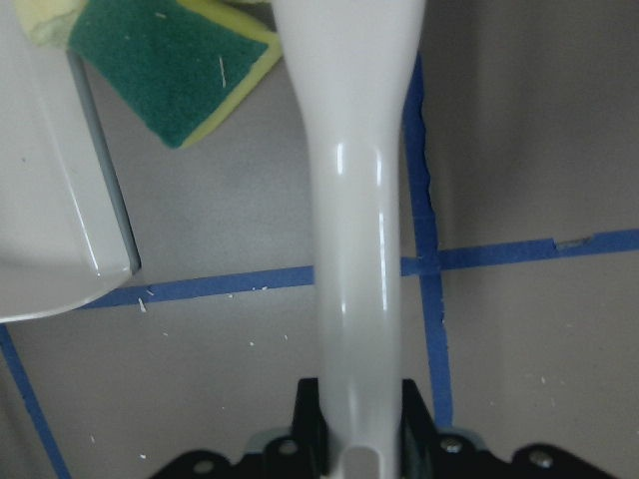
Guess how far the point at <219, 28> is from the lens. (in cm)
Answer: Around 16.2 cm.
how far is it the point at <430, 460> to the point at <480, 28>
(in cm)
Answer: Somewhere around 15.5 cm.
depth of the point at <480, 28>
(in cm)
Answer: 17.9 cm from the camera.
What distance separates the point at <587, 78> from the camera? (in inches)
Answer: Maybe 7.1 in.
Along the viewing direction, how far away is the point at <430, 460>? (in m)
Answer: It's about 0.108 m away.
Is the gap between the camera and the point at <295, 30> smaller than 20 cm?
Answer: Yes.
